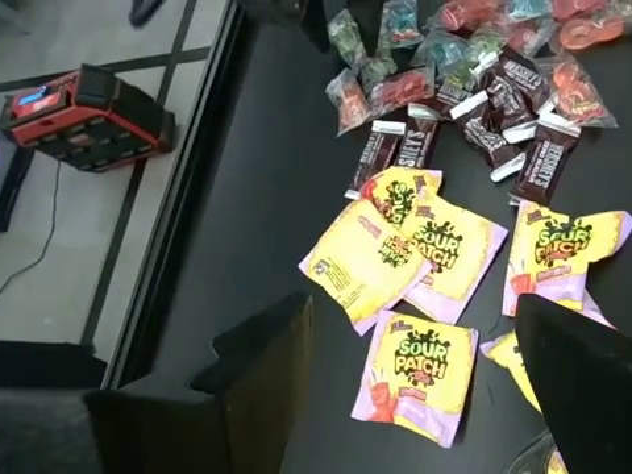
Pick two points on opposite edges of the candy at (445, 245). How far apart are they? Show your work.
True size ≈ 7.8 cm
Endpoints: (414, 303), (465, 209)
Size in pixels = √((465 - 414)² + (303 - 209)²) = 107 px
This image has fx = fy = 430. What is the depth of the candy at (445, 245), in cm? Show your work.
Depth = focal length × true size / size in pixels = 430 × 7.8 / 107 = 31.3 cm
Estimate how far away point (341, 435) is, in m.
0.315
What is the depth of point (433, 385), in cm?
28.1
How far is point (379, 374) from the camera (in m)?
0.295
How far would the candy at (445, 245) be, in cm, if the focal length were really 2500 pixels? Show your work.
Depth = focal length × true size / size in pixels = 2500 × 7.8 / 107 = 182.2 cm
